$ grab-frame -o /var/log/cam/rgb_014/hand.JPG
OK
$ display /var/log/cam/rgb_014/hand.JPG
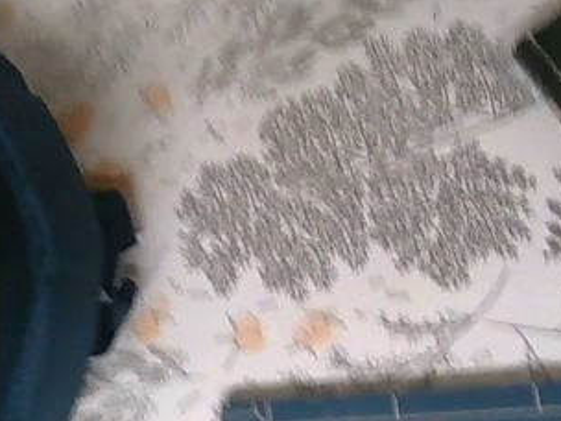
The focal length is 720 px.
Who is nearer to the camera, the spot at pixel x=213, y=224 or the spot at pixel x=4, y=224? the spot at pixel x=4, y=224
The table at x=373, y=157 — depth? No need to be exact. 31 cm
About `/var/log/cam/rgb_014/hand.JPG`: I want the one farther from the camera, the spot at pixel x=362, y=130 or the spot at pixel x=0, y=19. the spot at pixel x=0, y=19
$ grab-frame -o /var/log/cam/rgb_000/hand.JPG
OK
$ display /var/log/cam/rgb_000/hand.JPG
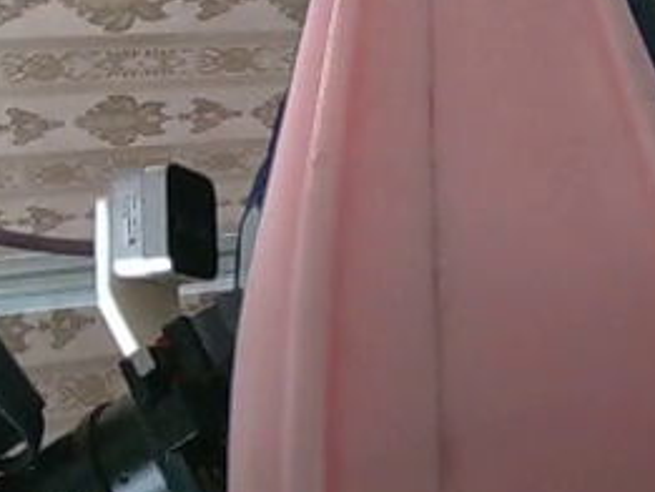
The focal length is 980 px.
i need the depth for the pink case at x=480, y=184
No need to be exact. 6 cm
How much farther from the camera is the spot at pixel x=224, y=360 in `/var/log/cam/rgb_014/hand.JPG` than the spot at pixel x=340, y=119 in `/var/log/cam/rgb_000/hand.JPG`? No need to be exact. 24 cm
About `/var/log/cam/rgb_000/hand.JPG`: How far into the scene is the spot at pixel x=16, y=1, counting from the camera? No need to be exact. 67 cm
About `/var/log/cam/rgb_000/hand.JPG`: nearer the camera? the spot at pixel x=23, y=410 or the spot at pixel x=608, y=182 the spot at pixel x=608, y=182
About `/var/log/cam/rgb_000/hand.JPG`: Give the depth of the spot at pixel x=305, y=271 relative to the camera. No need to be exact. 6 cm
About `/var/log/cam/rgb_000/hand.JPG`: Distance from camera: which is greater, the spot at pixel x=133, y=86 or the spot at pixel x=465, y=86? the spot at pixel x=133, y=86
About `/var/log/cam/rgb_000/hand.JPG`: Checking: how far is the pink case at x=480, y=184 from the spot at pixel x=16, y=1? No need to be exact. 66 cm
